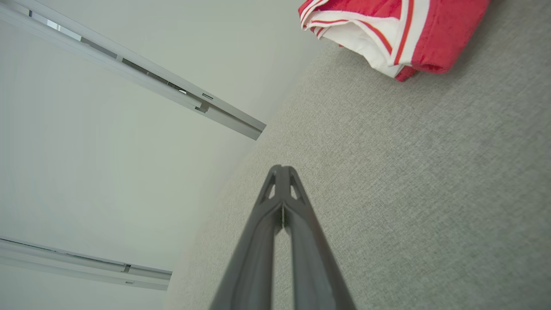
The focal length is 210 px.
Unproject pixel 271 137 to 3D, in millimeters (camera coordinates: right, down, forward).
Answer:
(-7, -32, 380)

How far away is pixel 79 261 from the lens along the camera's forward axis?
0.736m

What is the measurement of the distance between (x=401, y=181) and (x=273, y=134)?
0.831ft

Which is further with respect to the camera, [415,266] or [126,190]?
[126,190]

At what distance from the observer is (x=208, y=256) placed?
0.413 meters

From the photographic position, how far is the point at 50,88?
1.594 feet

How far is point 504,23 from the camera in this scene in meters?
0.131

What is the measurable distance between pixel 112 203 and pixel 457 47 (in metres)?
0.863

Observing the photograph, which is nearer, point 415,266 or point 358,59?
point 415,266

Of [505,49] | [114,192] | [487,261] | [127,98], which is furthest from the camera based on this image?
[114,192]

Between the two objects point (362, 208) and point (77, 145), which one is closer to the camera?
point (362, 208)

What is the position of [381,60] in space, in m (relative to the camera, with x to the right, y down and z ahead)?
(0.083, -0.075, 0.166)

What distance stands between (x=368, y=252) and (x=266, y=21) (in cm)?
55.4

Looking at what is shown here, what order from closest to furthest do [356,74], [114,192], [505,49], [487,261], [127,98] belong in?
[487,261]
[505,49]
[356,74]
[127,98]
[114,192]

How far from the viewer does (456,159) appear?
0.128m

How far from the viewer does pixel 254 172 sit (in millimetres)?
376

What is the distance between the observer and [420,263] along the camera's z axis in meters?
0.125

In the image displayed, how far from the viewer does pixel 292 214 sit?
7.4 cm

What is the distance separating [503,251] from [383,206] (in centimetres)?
6.7

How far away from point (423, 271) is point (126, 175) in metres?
0.737

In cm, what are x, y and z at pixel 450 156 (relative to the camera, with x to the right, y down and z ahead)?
(11.0, 0.0, 13.2)

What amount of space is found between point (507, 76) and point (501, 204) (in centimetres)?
7.9

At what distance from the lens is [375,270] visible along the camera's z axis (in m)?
0.145
